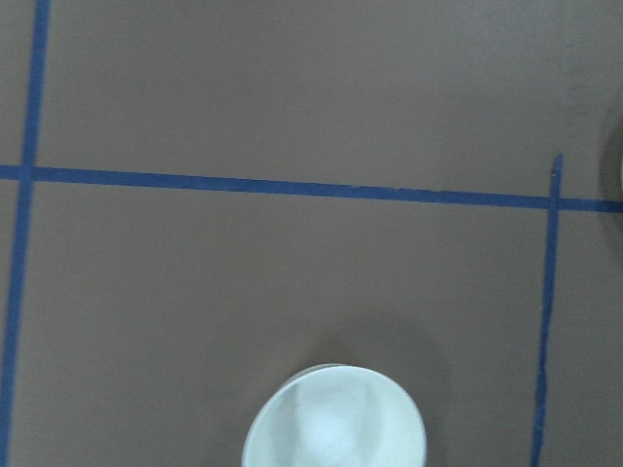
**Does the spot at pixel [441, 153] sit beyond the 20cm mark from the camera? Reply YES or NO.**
YES

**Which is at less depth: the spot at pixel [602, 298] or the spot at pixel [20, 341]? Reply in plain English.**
The spot at pixel [20, 341] is closest.

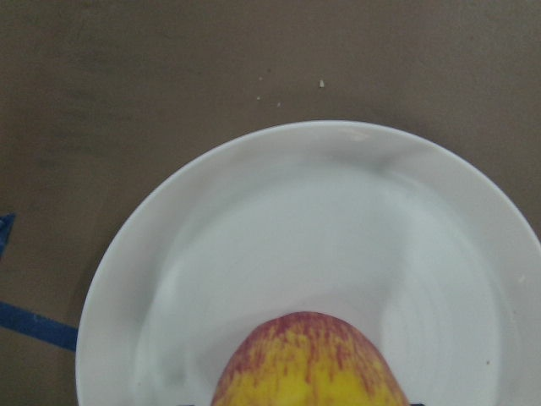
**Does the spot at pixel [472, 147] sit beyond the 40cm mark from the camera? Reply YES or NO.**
NO

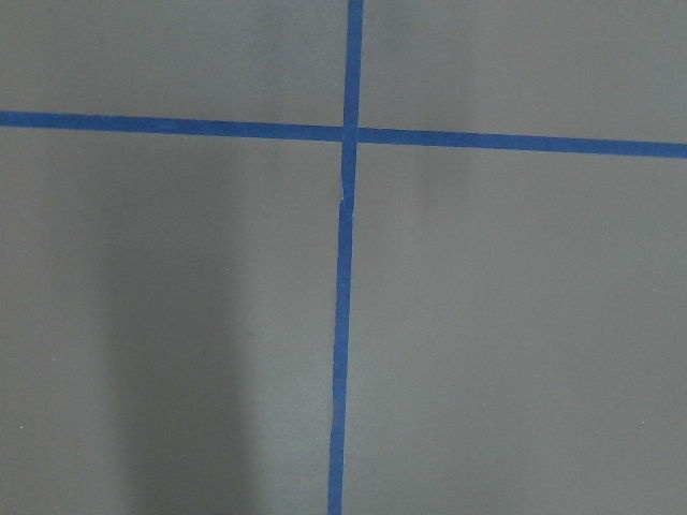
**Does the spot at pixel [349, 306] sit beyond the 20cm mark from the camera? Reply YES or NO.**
YES

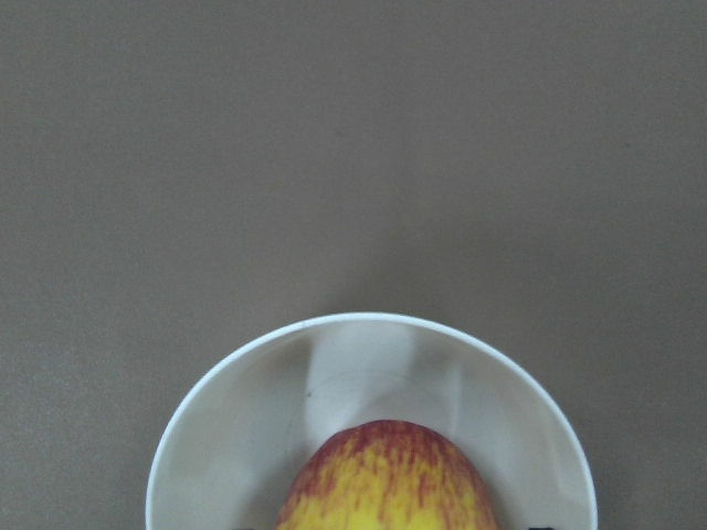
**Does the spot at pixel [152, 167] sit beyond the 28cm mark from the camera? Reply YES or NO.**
NO

